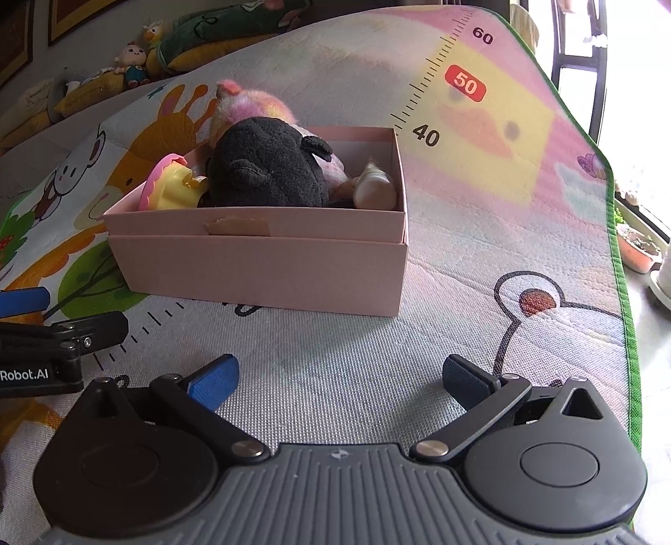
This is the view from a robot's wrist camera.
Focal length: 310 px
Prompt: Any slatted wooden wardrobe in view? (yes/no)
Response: No.

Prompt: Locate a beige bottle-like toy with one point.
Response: (378, 189)

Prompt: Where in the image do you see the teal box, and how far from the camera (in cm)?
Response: Teal box not visible.

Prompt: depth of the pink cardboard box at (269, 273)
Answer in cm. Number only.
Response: 16.9

